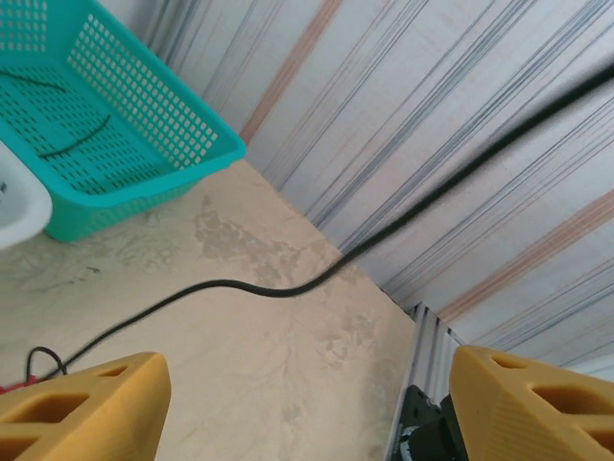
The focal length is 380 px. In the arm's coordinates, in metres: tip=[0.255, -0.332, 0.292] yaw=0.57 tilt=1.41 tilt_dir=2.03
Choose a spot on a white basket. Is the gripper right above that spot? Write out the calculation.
White basket: at (24, 197)
Spot straight below the gripper: below the image
Offset right in the image ~ -0.136 m
Offset up in the image ~ 0.173 m
Image right, in the arm's axes = (cos(yaw), sin(yaw)) = (cos(0.57), sin(0.57)) = (0.842, 0.540)
Image up, in the arm's axes = (-sin(yaw), cos(yaw)) = (-0.540, 0.842)
Move = offset right * image right + offset up * image up = -0.136 * (0.842, 0.540) + 0.173 * (-0.540, 0.842) = (-0.208, 0.072) m
Target = tip + move = (0.255, -0.332) + (-0.208, 0.072) = (0.047, -0.260) m
Distance to move = sqrt((-0.208)**2 + 0.072**2) = 0.220 m
Lined up (within 0.02 m)? 0.220 >= 0.02, so no
